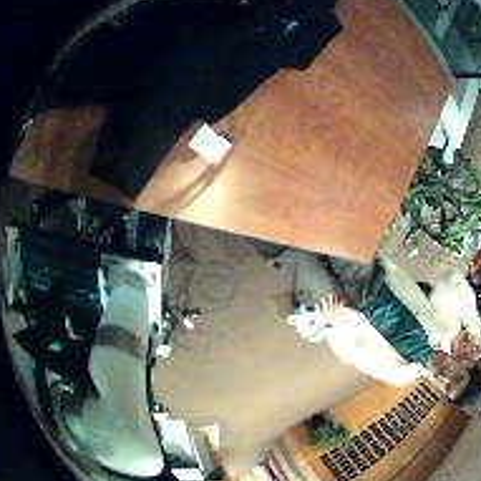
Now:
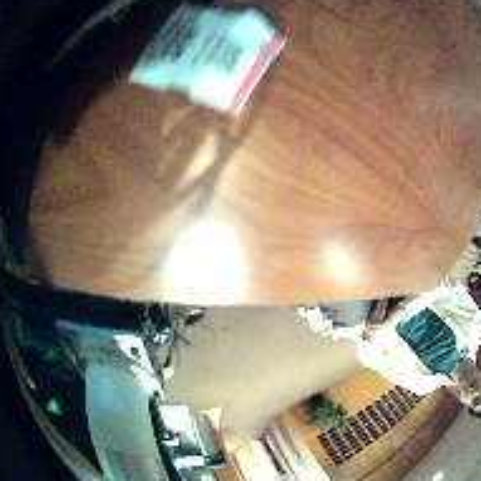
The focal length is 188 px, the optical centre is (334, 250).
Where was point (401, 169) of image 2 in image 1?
[289, 169]
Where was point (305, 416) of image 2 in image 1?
[307, 437]
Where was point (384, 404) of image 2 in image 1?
[388, 421]
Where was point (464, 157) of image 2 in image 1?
[341, 158]
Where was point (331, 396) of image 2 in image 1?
[331, 416]
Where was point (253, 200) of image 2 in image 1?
[225, 182]
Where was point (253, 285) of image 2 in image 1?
[225, 219]
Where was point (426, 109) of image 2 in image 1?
[297, 140]
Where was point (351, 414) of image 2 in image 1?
[354, 433]
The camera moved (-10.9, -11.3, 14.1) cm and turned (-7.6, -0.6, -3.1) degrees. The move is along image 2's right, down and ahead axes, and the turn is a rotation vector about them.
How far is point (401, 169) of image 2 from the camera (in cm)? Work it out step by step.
Same point in image 1: (289, 169)
Lens distortion: too large to triangulate
Depth ≈ 12.5 cm
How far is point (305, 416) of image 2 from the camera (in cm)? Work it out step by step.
Same point in image 1: (307, 437)
Lens distortion: too large to triangulate
Depth ≈ 316.7 cm
